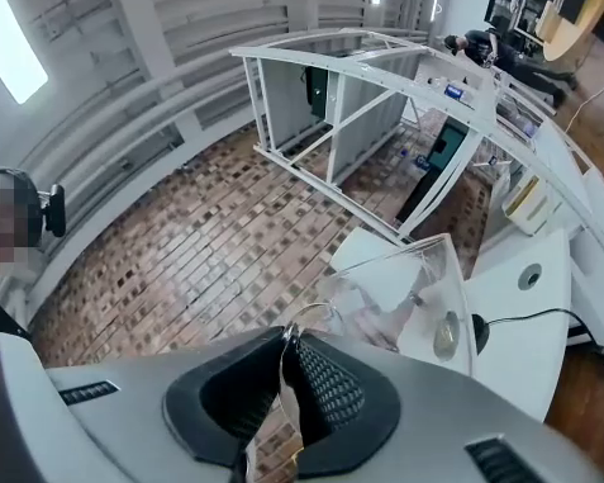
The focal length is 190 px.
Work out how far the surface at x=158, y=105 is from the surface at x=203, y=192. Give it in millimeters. 843mm.
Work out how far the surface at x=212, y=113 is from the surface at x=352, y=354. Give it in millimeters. 2415mm.
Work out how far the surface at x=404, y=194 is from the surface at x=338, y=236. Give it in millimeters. 570mm.
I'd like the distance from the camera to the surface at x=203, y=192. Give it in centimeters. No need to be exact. 121cm.
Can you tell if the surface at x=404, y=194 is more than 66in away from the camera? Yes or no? No.
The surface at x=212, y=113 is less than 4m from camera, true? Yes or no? Yes.
